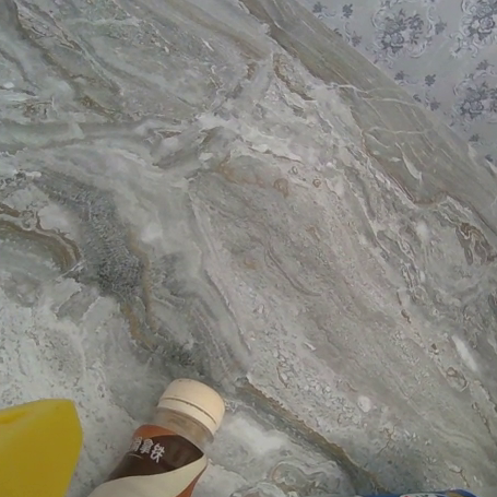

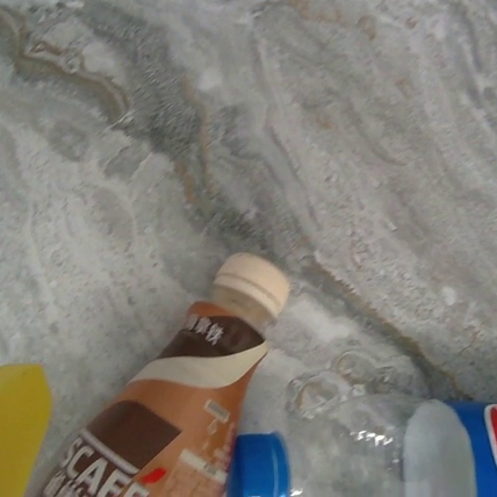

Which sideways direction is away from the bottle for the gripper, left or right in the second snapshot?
Right
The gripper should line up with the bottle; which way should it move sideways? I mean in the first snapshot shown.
Left
